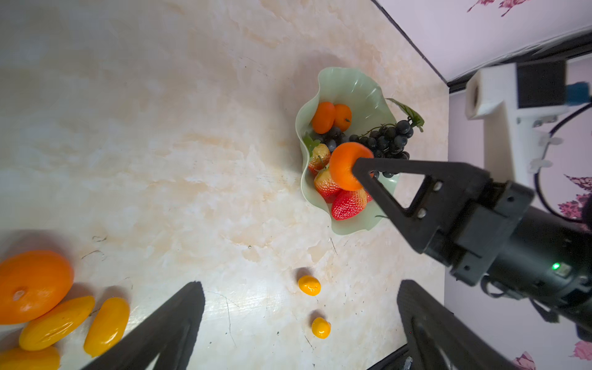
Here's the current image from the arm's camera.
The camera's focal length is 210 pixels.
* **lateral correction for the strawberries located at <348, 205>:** right
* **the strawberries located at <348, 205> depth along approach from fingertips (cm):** 17.7
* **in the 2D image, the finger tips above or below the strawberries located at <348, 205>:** below
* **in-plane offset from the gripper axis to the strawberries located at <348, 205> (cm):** 7.1 right, then 7.5 down
